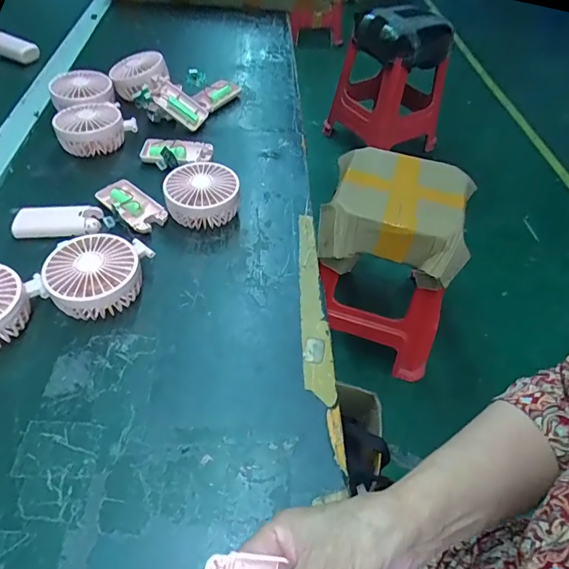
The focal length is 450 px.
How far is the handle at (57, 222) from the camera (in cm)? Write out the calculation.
Edge pixels: (11, 223), (101, 219)
Physical size ≈ 10.2 cm
Size in the image = √((101 - 11)² + (223 - 219)²) = 90 px
Depth = focal length × physical size / size in the image = 450 × 10.2 / 90 = 51.0 cm
